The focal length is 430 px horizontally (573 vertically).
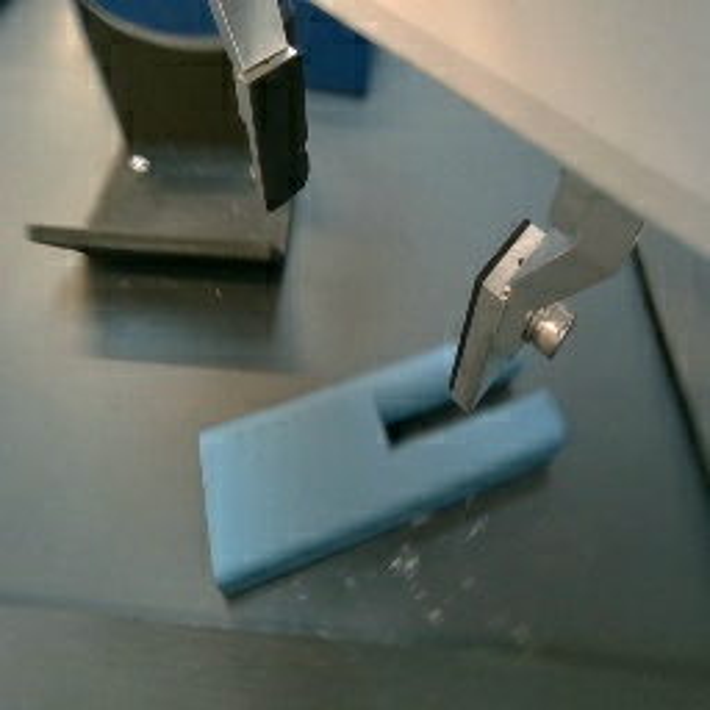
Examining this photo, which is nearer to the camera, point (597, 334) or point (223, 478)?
point (223, 478)

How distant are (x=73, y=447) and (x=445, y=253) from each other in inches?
8.22

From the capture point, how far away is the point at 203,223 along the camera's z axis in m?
0.254

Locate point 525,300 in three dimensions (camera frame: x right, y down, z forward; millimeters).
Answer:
(42, -10, 102)

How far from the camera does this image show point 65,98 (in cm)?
31.9

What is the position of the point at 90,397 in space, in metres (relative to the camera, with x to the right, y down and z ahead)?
(-0.126, 0.016, 0.210)

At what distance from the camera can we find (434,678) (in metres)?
0.146

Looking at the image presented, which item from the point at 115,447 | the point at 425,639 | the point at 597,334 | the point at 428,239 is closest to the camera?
the point at 425,639

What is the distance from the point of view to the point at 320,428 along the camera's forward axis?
18.3 centimetres

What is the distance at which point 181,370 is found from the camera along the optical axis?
218mm

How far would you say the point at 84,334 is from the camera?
0.227 m

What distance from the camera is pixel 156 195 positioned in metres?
0.264

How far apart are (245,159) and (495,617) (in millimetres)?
240

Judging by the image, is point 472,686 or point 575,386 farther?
point 575,386

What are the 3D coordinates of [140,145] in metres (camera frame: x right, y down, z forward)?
(-0.136, -0.104, 0.284)

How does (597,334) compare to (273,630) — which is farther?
(597,334)

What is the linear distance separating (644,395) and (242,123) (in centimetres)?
25.7

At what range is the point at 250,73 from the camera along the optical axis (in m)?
0.141

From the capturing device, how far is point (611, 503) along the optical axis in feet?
0.629

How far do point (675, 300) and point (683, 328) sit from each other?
1.4 centimetres

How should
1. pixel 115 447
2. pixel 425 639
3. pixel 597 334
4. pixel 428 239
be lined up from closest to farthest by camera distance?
pixel 425 639
pixel 115 447
pixel 597 334
pixel 428 239

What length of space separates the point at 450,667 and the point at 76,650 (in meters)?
0.128

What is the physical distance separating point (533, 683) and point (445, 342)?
0.122 metres
